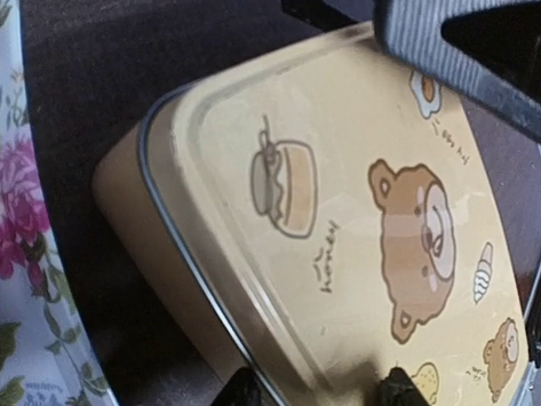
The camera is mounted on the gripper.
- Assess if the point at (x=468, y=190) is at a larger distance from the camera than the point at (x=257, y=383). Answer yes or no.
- yes
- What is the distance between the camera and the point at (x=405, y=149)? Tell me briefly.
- The point at (x=405, y=149) sits about 10.6cm away.
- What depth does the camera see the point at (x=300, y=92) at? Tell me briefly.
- 8.4cm.
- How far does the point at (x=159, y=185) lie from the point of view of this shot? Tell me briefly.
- Estimated at 7.1cm.
